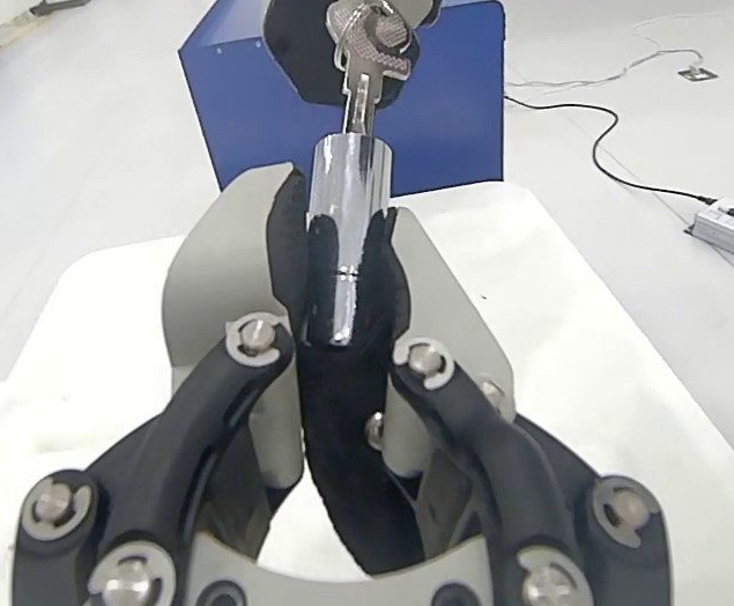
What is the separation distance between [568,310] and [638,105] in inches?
79.08

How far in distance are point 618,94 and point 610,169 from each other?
636 millimetres

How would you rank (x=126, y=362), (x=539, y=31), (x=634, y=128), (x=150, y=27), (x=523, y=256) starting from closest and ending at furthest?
(x=126, y=362) → (x=523, y=256) → (x=634, y=128) → (x=539, y=31) → (x=150, y=27)

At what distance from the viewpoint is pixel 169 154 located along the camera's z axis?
2297 mm

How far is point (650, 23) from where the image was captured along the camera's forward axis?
284.3 centimetres

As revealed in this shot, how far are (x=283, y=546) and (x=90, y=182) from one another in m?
2.187

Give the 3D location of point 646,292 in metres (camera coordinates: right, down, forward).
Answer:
(0.692, -0.027, 1.396)

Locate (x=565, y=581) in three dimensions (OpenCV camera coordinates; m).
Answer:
(0.022, 0.031, 0.067)

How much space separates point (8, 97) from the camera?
3.258 metres

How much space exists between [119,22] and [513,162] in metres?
4.261

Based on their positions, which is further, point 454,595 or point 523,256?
point 523,256

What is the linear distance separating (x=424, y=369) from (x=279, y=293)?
0.030m

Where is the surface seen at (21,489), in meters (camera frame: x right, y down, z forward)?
(-0.255, 0.139, 0.413)

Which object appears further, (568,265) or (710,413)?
(710,413)

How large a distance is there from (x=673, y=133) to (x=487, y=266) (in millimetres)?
1770

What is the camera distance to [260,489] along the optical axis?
9.4 centimetres

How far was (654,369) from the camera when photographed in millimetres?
467

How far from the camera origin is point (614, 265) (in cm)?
148.6

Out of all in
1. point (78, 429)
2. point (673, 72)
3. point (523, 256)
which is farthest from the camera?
point (673, 72)

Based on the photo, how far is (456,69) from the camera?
671 millimetres

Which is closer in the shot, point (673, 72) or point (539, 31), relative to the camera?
point (673, 72)

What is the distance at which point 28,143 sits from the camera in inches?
102.67

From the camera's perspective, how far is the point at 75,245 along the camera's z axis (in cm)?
183.2
